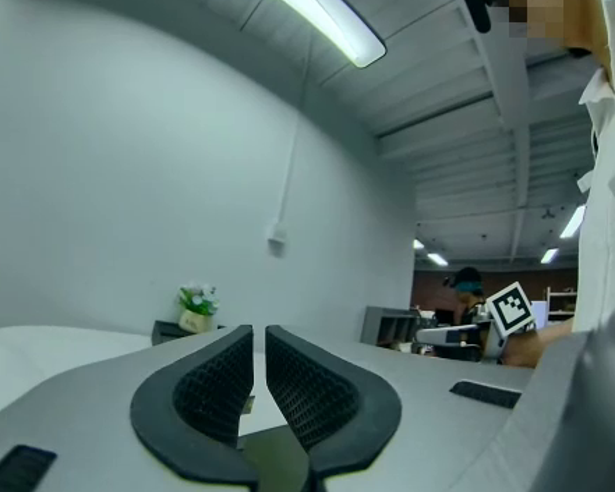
Okay, how far behind the surface at [307, 225] does the surface at [424, 209] sit? Use meters. Digits only. -> 1.72
between the surface at [413, 74] and the surface at [190, 43] which is further from camera -> surface at [413, 74]
Need the farther of the surface at [274, 163] and the surface at [234, 138] from the camera. -> surface at [274, 163]
So how far away from us is the surface at [318, 68] in this picture? Use meters. Digits only. -> 1.27
